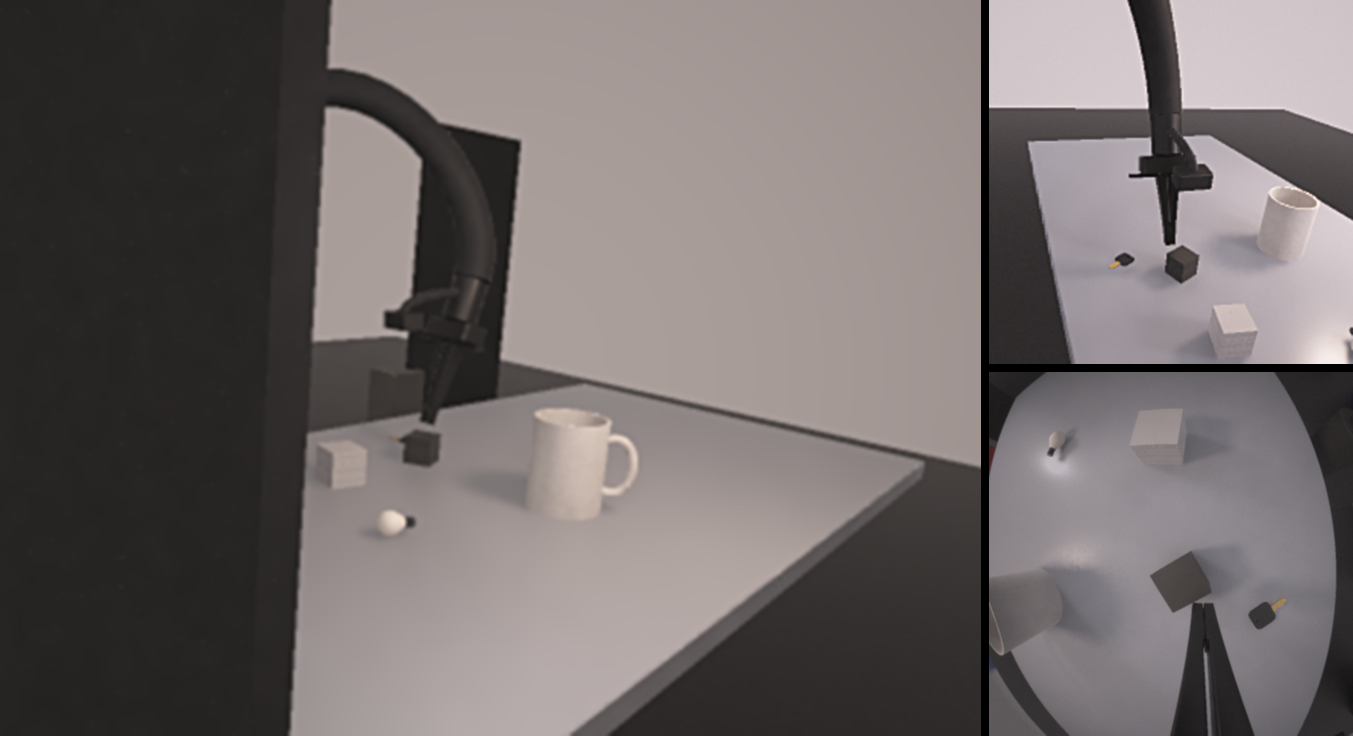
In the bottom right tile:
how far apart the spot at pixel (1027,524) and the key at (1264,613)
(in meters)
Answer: 0.361 m
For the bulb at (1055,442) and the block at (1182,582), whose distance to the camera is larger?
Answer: The bulb
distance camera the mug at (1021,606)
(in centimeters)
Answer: 14.1 cm
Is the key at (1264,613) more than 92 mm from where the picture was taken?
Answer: Yes
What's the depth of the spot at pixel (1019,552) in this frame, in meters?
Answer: 0.225 m
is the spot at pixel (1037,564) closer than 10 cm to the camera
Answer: No
